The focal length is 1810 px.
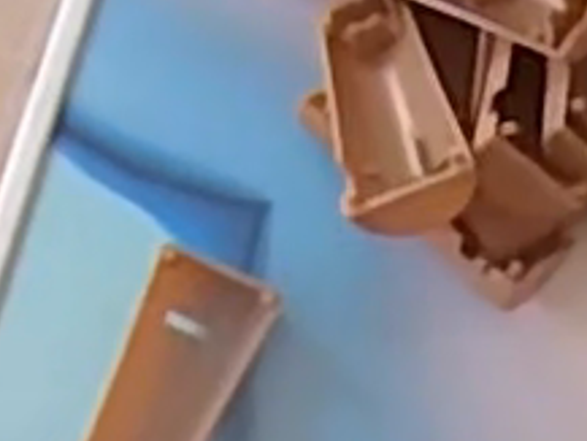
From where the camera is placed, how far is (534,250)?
302mm

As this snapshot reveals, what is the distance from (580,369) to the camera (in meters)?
0.31

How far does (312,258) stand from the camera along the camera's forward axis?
1.028 ft

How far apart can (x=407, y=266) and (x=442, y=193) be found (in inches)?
1.14

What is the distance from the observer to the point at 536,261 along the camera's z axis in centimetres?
30.3

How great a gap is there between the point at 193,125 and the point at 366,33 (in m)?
0.04

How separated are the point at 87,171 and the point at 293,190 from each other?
0.04m

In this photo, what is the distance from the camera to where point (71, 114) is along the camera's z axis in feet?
1.07

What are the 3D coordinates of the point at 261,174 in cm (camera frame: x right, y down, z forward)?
(-0.6, -0.8, 31.9)

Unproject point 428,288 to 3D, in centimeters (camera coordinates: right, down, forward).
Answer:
(2.3, 1.2, 31.2)

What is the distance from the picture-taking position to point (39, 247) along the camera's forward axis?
1.049 ft

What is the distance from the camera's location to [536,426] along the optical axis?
1.008 ft

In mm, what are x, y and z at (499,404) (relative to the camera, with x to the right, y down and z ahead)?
(35, 31, 308)

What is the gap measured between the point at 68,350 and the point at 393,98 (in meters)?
0.07

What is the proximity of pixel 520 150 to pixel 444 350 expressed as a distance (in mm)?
42

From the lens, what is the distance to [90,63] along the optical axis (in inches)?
12.90

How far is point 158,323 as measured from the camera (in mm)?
307
